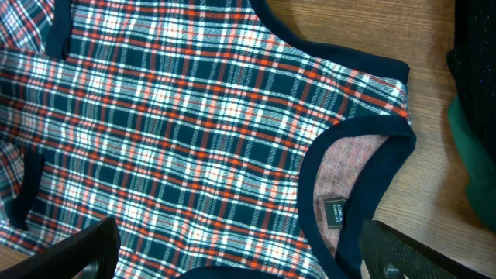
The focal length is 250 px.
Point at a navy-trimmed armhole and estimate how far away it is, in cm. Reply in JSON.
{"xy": [386, 125], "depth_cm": 22.1}
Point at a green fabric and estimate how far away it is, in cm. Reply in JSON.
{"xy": [479, 163], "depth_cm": 22.6}
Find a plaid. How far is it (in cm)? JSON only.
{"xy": [178, 115], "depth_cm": 28.5}
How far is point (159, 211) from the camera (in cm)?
29.8
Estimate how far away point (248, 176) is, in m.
0.271
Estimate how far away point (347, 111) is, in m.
0.244
